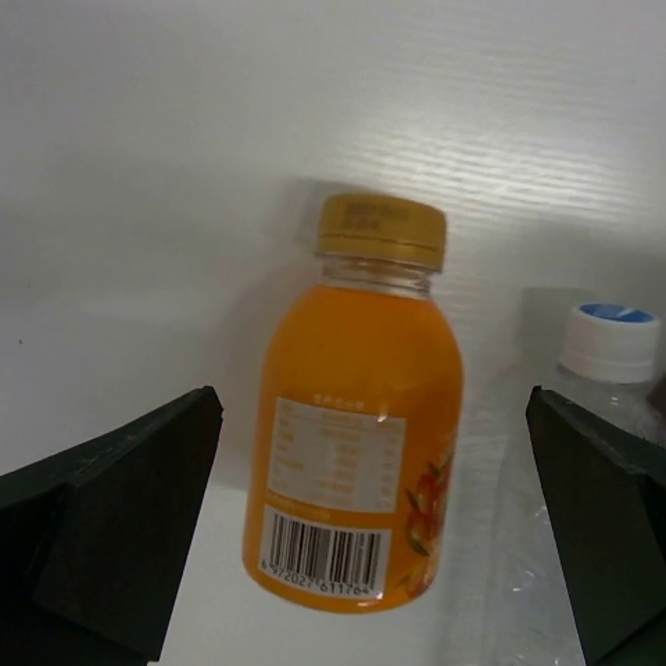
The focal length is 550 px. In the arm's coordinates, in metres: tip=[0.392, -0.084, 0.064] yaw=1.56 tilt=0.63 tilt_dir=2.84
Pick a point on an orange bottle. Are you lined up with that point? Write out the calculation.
Orange bottle: pixel (361, 375)
Where the gripper would land if lowered straight down: (371, 401)
Error right in the picture ≈ -0.003 m
Error up in the picture ≈ 0.007 m
Picture right, in the arm's axes = (cos(yaw), sin(yaw)) = (cos(1.56), sin(1.56)) = (0.011, 1.000)
Picture up, in the arm's axes = (-sin(yaw), cos(yaw)) = (-1.000, 0.011)
Move = error right × picture right + error up × picture up = -0.003 × (0.011, 1.000) + 0.007 × (-1.000, 0.011) = (-0.007, -0.003) m
New position = tip + move = (0.392, -0.084) + (-0.007, -0.003) = (0.385, -0.087) m
Distance to move = √((-0.007)² + (-0.003)²) = 0.008 m
Lined up (within 0.02 m)? 0.008 < 0.02, so yes
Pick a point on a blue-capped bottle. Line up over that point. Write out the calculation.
Blue-capped bottle: pixel (608, 354)
Where the gripper would land if lowered straight down: (371, 401)
Error right in the picture ≈ 0.081 m
Error up in the picture ≈ 0.003 m
Picture right, in the arm's axes = (cos(yaw), sin(yaw)) = (cos(1.56), sin(1.56)) = (0.011, 1.000)
Picture up, in the arm's axes = (-sin(yaw), cos(yaw)) = (-1.000, 0.011)
Move = error right × picture right + error up × picture up = 0.081 × (0.011, 1.000) + 0.003 × (-1.000, 0.011) = (-0.002, 0.081) m
New position = tip + move = (0.392, -0.084) + (-0.002, 0.081) = (0.390, -0.003) m
Distance to move = √((-0.002)² + 0.081²) = 0.081 m
Lined up already (within 0.02 m)? 0.081 ≥ 0.02, so no
